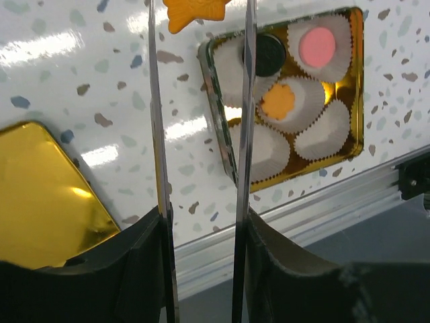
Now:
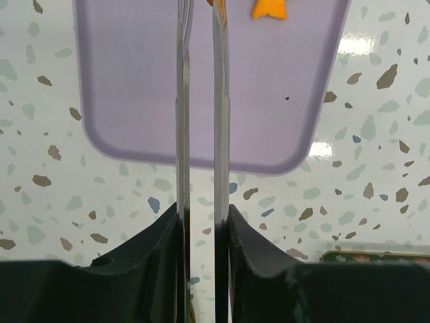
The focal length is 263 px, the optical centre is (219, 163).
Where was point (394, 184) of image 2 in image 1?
out of view
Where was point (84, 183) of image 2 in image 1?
out of view
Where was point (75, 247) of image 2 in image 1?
out of view
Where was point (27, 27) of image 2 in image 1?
out of view
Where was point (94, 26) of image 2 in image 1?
out of view
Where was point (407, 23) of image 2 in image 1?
out of view
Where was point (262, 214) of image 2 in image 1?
[98, 9]
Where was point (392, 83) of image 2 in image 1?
out of view
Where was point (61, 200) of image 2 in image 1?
out of view
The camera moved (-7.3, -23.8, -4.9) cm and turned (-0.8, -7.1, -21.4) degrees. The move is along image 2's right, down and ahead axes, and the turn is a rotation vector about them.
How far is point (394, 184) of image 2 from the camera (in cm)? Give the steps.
Same point in image 1: out of view, so can't triangulate
Depth ≈ 29.3 cm
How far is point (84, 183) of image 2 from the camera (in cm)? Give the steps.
Same point in image 1: out of view, so can't triangulate
Depth ≈ 28.4 cm
